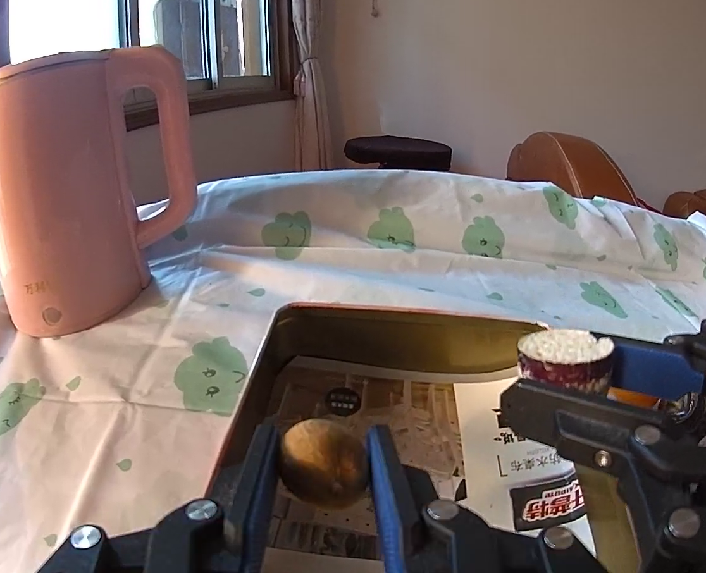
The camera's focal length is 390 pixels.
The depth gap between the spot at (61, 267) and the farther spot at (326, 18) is 1.886 m.
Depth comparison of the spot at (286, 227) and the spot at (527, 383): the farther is the spot at (286, 227).
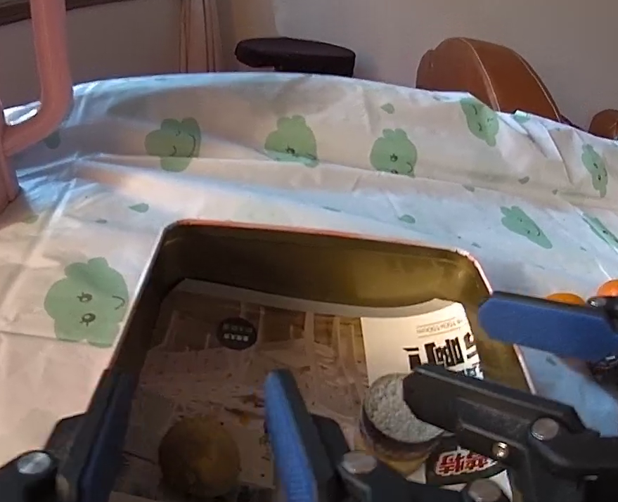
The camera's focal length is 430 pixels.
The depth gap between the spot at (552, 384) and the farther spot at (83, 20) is 1.052 m.
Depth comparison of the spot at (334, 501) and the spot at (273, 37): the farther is the spot at (273, 37).
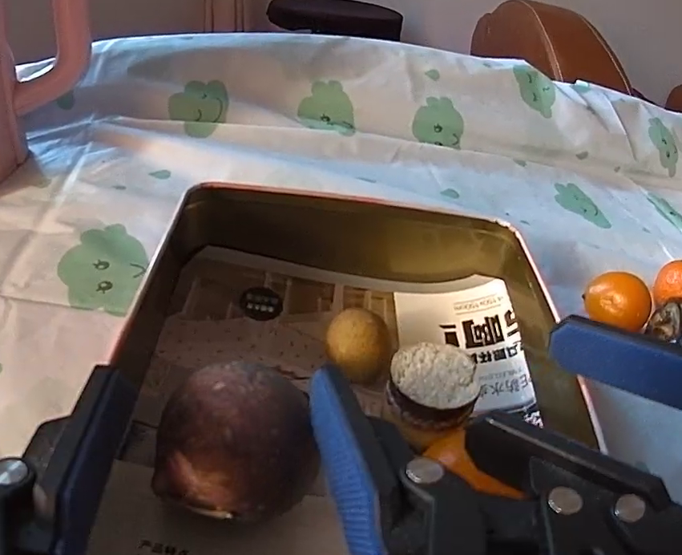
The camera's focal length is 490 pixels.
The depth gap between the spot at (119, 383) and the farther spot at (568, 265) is 0.176 m.
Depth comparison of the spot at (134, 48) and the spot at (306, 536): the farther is the spot at (134, 48).
